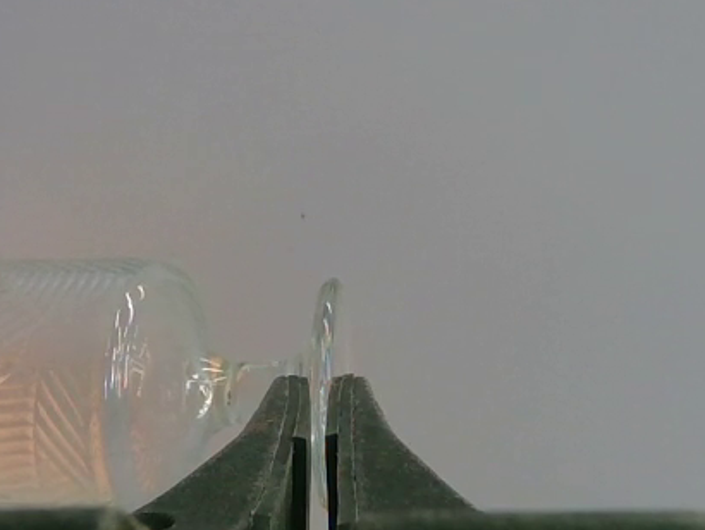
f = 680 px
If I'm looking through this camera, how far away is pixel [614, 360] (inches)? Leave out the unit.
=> 21.4
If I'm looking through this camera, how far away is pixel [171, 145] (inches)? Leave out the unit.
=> 23.3
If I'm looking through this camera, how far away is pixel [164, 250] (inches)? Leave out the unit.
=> 23.6
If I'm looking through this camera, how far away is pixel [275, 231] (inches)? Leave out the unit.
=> 22.8
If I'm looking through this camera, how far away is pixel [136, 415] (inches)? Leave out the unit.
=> 5.6
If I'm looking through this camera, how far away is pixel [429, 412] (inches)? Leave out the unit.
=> 22.5
